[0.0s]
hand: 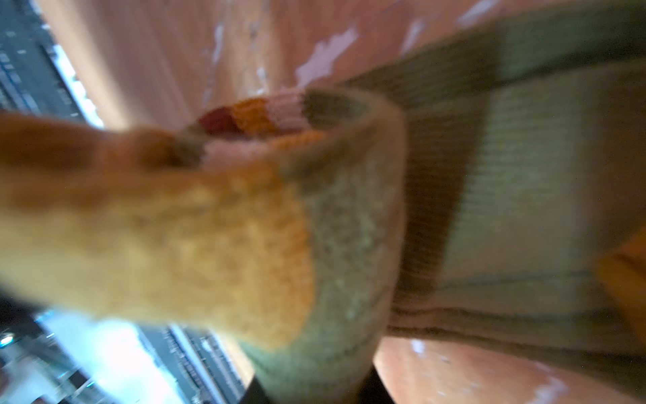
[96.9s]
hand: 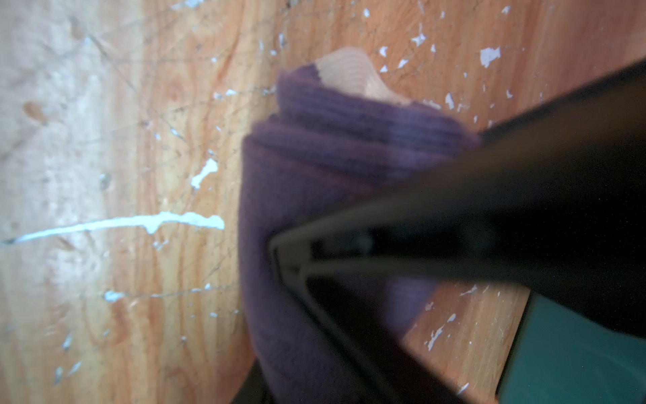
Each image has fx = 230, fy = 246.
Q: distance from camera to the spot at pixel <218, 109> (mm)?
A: Approx. 73 mm.
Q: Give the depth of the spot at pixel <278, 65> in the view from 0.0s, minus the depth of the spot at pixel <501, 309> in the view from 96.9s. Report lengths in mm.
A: -134 mm.
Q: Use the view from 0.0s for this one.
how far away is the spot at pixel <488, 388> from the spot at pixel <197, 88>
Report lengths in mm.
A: Approx. 165 mm.
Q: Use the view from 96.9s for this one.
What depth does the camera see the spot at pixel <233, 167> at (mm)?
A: Approx. 79 mm.
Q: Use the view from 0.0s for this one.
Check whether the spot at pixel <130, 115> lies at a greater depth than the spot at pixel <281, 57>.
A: Yes.
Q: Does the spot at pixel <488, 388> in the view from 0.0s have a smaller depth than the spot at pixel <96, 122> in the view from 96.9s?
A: No.
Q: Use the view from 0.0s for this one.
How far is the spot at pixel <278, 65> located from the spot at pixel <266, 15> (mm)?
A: Approx. 13 mm.
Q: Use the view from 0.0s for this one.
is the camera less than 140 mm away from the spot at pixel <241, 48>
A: Yes.
